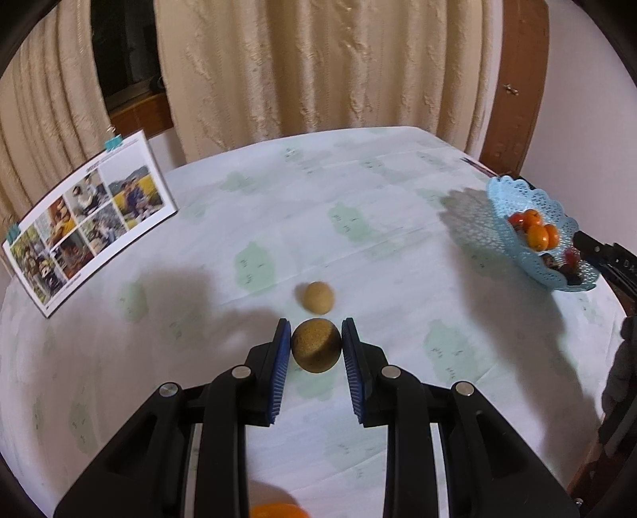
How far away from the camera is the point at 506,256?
0.243m

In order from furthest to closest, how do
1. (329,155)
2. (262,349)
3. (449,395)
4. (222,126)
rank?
1. (222,126)
2. (329,155)
3. (262,349)
4. (449,395)

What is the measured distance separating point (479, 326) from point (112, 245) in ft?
1.492

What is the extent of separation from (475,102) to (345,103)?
2.030 feet

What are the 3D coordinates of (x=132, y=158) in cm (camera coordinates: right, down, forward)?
(-25.1, -14.2, 24.3)

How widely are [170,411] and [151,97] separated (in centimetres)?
71.9

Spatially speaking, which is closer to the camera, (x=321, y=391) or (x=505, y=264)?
(x=321, y=391)

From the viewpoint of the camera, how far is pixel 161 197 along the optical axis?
11.54 inches

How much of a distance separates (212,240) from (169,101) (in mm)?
392

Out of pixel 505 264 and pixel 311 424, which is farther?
pixel 505 264

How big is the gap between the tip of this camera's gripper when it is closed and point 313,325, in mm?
13

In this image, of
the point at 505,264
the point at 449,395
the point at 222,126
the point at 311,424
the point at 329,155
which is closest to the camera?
the point at 449,395

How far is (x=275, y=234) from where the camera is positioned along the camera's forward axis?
27.5 cm

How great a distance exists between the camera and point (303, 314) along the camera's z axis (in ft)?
0.684

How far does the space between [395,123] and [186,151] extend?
0.683m

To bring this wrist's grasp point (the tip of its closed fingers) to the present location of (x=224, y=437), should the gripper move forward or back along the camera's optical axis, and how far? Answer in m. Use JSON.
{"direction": "back", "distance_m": 0.082}

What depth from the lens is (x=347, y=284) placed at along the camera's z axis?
0.227m

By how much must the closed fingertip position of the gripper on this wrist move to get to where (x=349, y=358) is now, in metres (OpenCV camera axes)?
(0.014, 0.006, -0.033)

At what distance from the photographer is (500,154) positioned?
4.333 feet

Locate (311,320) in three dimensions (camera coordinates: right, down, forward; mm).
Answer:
(-3, 29, 123)

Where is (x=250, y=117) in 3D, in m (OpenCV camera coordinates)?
(-0.156, -0.346, 0.497)

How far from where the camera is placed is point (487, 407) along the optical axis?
5.2cm

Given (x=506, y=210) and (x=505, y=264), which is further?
(x=506, y=210)

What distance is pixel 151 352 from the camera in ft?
0.590

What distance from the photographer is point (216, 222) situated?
0.294 m

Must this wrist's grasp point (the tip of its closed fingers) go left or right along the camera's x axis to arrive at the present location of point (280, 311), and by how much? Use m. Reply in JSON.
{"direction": "left", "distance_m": 0.031}

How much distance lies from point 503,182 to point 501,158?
171.5 cm
